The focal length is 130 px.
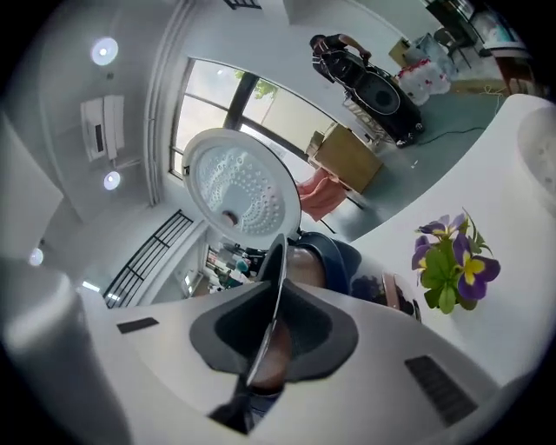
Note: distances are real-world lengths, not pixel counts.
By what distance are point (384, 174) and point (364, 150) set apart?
1.244 ft

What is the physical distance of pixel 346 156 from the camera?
139.3 centimetres

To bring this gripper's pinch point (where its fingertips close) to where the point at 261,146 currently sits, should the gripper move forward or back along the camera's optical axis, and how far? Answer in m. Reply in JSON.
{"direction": "forward", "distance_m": 0.053}

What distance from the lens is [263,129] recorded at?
254.6 cm

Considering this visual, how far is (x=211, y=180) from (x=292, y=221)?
0.551 feet

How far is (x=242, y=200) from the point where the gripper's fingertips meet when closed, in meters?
0.17

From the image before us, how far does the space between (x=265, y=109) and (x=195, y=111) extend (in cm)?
185.3

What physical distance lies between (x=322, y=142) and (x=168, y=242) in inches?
173.09

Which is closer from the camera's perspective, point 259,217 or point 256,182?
point 256,182

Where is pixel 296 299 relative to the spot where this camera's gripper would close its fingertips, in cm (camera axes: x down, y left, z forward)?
(0.1, -1.9, -2.8)

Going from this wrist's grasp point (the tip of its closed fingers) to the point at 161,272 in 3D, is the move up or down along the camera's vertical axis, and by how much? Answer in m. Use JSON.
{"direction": "down", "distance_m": 1.416}

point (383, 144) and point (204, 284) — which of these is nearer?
point (383, 144)

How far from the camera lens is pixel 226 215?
10.62 inches

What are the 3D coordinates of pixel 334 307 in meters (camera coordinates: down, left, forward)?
(0.050, -0.031, 0.062)

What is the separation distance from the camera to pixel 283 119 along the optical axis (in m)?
2.38

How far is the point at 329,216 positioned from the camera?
2034mm

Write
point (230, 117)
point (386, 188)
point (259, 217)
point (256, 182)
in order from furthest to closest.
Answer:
point (230, 117) > point (386, 188) > point (259, 217) > point (256, 182)

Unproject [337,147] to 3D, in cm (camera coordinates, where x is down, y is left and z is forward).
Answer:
(-83.1, -69.9, 136.3)

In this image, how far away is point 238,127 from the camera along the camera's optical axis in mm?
2565

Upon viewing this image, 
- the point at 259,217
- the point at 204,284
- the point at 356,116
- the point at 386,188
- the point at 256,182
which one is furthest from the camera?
the point at 204,284

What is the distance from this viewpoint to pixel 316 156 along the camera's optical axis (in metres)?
1.44

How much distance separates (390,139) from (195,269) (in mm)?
6967

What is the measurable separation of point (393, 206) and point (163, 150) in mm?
5141

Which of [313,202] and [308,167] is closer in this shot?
[313,202]

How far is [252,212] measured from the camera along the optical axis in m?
0.24

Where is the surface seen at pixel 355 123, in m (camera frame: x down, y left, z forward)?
(-1.703, -1.405, 1.871)

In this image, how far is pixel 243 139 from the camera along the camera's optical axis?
159mm
